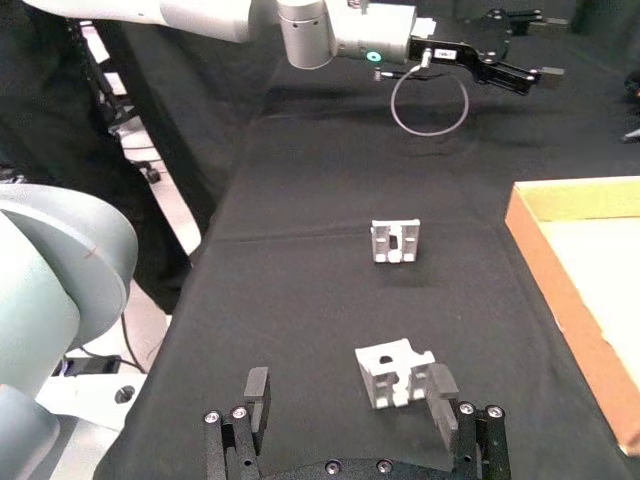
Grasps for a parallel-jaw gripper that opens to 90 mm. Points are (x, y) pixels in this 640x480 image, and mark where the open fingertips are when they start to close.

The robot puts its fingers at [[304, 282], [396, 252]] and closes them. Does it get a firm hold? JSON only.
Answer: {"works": false, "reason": "finger_hits_object"}

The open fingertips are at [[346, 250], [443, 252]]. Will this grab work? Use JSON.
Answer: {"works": true}

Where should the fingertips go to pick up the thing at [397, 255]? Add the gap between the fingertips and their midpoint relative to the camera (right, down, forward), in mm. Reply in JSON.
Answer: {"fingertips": [[350, 268], [435, 237]], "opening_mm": 78, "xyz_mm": [60, 9, 313]}

